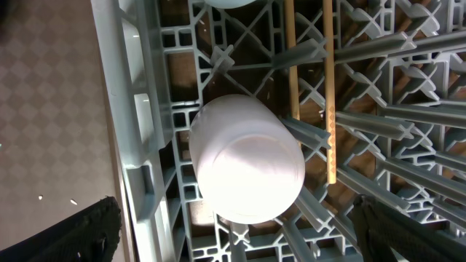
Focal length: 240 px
the white cup seen at (246, 153) from gripper fingertips: 3.3 cm
